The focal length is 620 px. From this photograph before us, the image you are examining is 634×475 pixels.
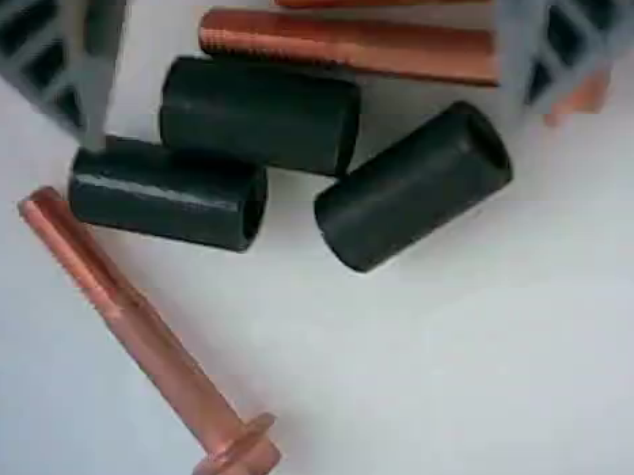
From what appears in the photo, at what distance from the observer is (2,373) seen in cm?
19.0

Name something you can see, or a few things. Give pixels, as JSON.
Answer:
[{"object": "copper bolt", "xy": [150, 339]}]

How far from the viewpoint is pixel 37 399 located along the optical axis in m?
0.19

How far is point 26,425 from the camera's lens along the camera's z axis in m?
0.19

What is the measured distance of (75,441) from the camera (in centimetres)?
19.0
